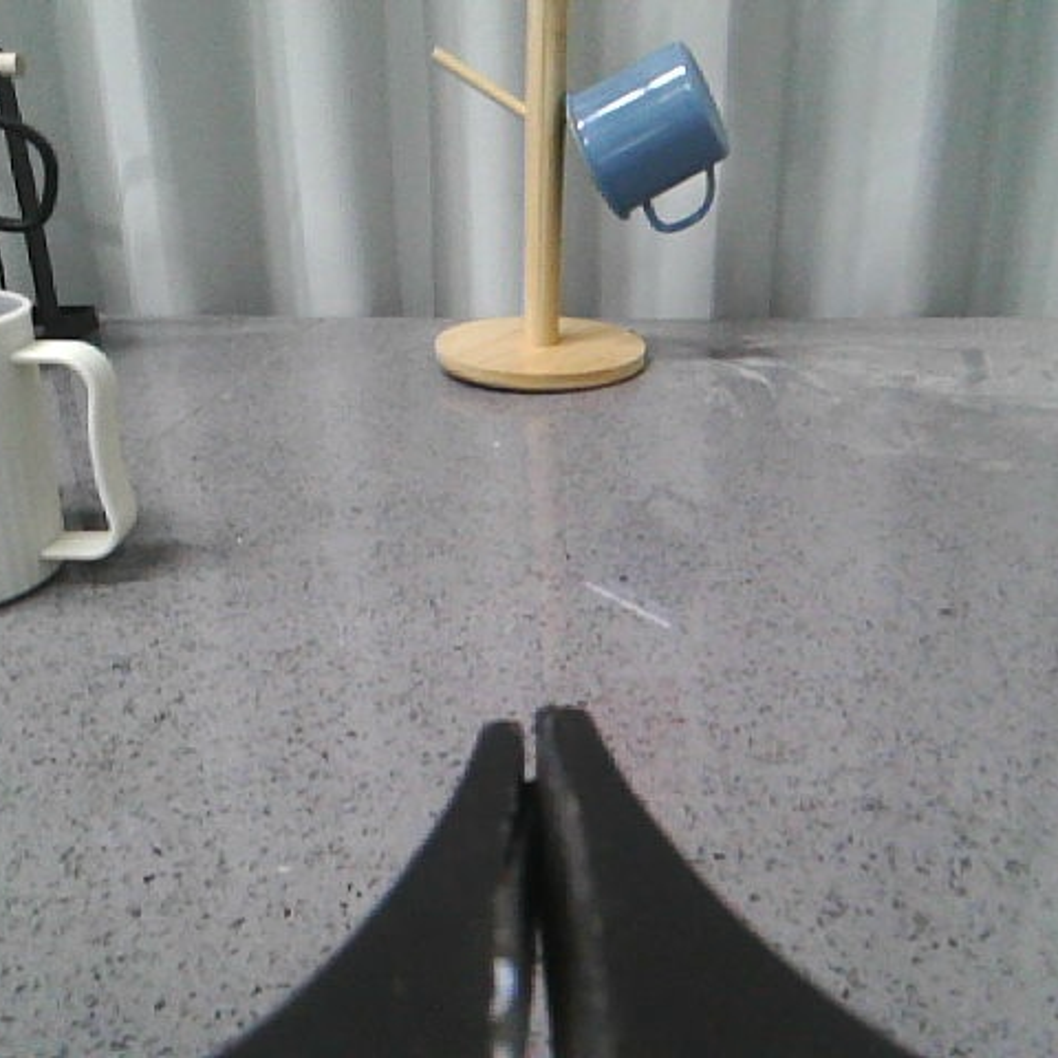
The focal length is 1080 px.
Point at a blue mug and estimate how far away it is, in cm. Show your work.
Pixel: (646, 126)
Edge pixels: (594, 177), (720, 114)
Span in pixels = √((720 − 594)² + (177 − 114)²) = 141 px
Real span ≈ 7.1 cm
Distance = focal length × real span ÷ span in pixels = 1080 × 7.1 ÷ 141 = 54.4 cm
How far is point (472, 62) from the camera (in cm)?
71.2
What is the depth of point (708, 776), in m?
0.279
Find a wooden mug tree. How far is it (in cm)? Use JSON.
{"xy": [538, 351], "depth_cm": 63.4}
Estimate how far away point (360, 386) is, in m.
0.619
